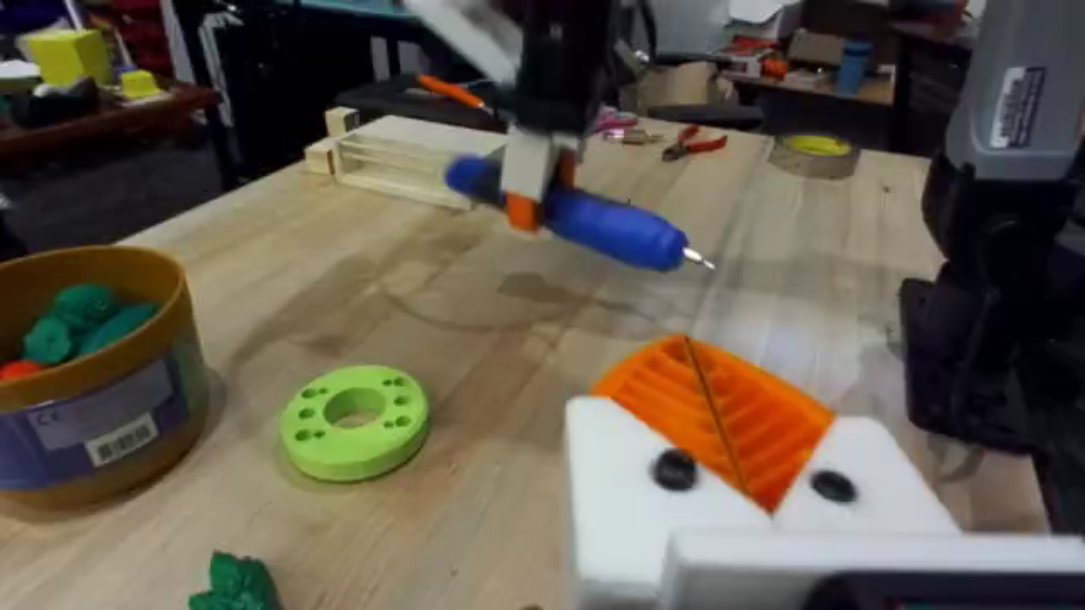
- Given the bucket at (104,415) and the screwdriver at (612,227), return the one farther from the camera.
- the screwdriver
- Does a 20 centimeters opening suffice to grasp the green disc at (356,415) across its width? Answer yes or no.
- yes
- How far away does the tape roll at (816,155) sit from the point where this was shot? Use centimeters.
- 77.6 centimeters
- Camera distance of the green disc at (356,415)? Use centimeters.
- 40.1 centimeters
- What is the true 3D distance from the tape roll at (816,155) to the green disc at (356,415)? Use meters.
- 0.656 meters
